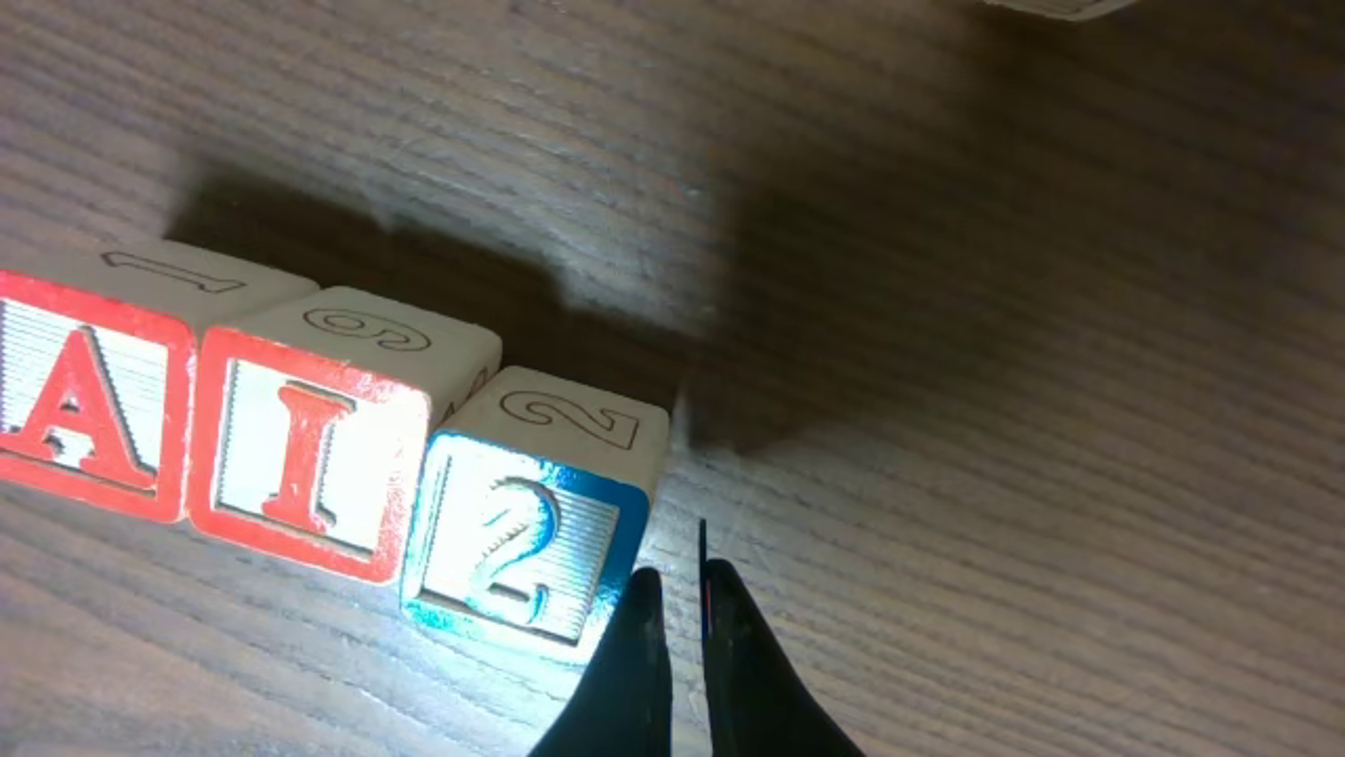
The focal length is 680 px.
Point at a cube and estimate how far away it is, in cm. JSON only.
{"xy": [543, 461], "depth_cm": 8.6}
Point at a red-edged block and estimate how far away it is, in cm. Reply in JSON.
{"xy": [129, 484], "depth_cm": 9.1}
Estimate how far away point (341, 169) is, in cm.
10.7
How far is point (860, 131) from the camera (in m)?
0.100
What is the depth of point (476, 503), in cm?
8.8
